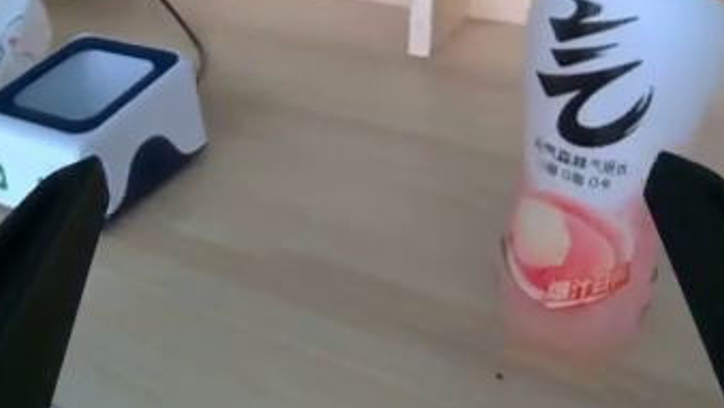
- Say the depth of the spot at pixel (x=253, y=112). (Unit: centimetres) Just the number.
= 49.3
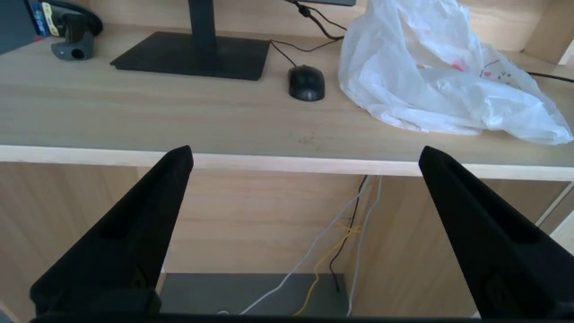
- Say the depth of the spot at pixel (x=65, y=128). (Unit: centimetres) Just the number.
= 29.9
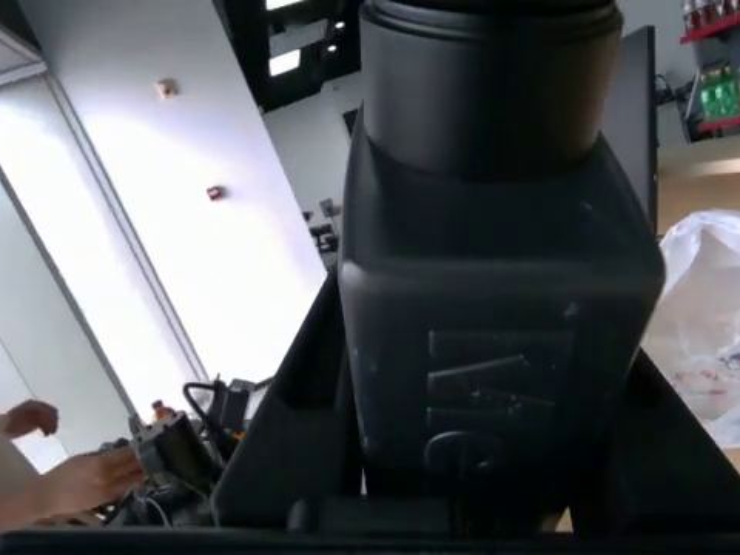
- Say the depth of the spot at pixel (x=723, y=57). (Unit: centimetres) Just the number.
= 215.1
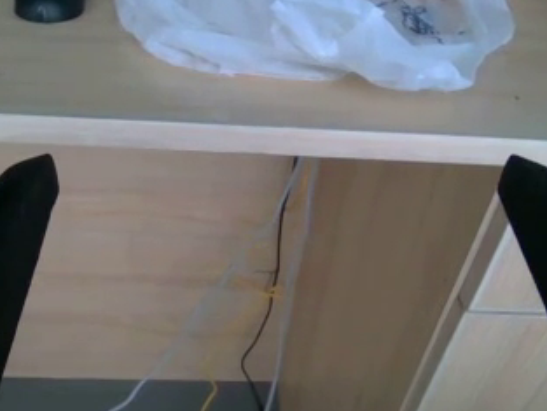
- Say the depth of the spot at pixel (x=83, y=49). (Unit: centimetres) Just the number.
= 37.4
